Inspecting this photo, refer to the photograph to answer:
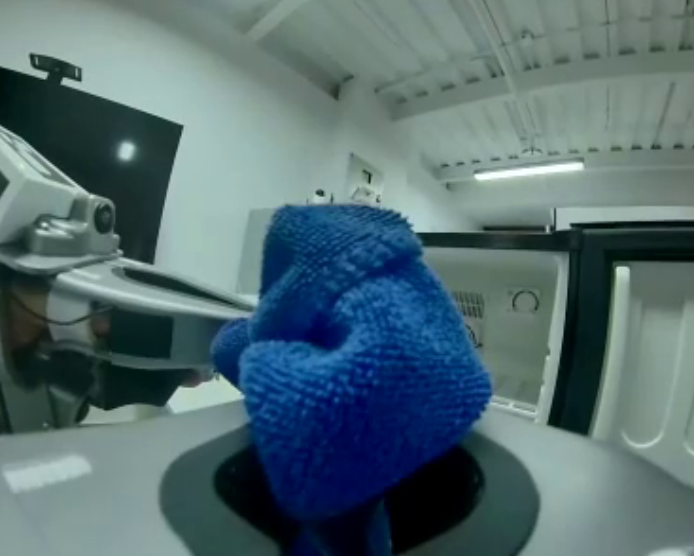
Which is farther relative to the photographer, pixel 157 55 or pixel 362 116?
pixel 362 116

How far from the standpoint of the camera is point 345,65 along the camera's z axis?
6.763 feet

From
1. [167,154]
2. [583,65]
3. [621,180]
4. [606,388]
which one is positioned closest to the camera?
[606,388]

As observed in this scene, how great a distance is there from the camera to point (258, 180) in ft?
6.004

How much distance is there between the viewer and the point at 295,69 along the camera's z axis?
193.5 cm

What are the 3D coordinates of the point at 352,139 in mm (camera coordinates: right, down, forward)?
(43, -1177, 2245)

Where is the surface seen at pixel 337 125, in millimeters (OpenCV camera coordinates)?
(-89, -1305, 2244)

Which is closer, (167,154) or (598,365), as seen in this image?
(598,365)

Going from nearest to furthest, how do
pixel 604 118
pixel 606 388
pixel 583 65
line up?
pixel 606 388 < pixel 583 65 < pixel 604 118

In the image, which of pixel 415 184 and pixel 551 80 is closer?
pixel 551 80

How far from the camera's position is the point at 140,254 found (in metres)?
1.075

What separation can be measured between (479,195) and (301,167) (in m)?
2.877

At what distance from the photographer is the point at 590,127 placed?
81.80 inches

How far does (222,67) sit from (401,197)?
2.002 m

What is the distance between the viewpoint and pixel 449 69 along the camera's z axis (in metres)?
1.894

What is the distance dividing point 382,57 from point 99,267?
8.402 ft

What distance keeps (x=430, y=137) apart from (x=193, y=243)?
9.250 feet

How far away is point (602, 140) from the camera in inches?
86.91

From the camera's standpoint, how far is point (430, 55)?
1.796 m

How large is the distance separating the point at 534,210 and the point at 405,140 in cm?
223.1

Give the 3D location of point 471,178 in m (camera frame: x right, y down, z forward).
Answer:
(1.724, -1.347, 3.576)

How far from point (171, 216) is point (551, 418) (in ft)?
5.836

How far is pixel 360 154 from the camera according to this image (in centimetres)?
232.4
